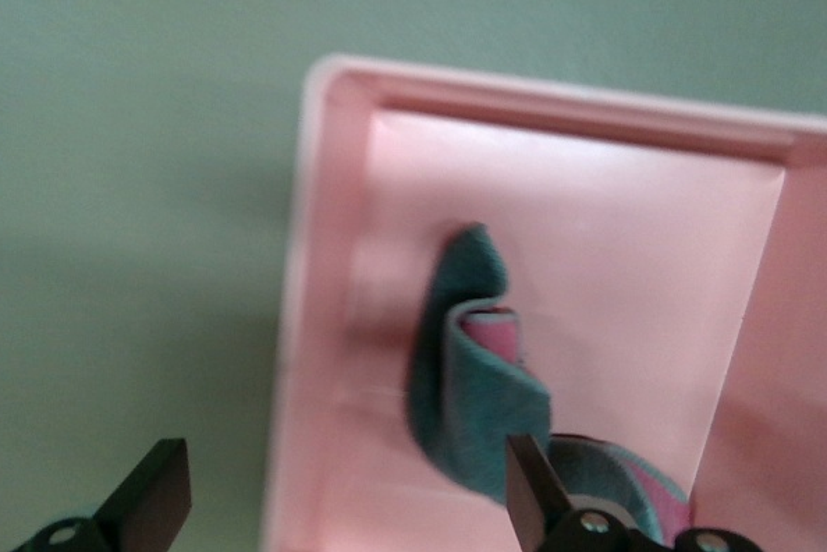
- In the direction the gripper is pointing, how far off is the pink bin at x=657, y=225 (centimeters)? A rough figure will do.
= 14
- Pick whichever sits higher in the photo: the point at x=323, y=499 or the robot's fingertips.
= the robot's fingertips
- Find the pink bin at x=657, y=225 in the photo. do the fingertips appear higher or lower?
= lower
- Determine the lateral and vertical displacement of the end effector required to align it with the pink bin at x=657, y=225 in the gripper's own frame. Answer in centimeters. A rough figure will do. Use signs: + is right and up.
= 16, 6
